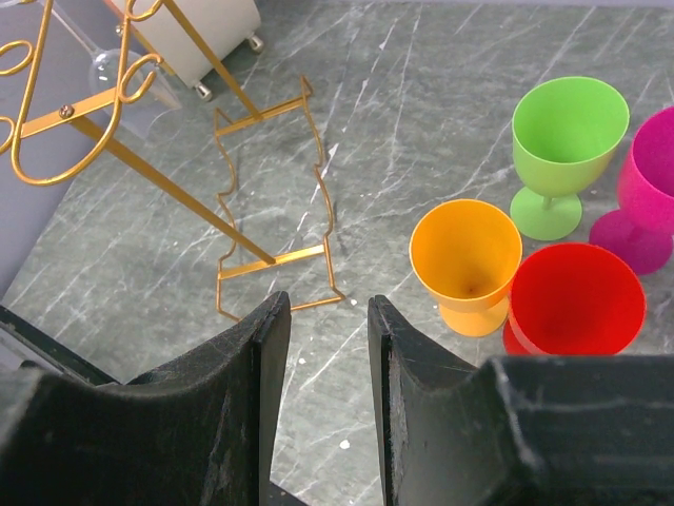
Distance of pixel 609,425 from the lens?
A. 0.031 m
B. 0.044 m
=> A
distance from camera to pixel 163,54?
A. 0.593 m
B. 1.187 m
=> A
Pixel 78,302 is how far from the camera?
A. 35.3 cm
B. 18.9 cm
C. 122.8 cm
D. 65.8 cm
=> D
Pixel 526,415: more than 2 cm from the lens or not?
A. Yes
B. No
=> A
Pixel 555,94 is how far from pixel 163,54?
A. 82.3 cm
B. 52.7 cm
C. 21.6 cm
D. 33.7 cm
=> B
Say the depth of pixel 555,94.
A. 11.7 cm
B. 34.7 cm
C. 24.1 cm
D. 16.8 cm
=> B
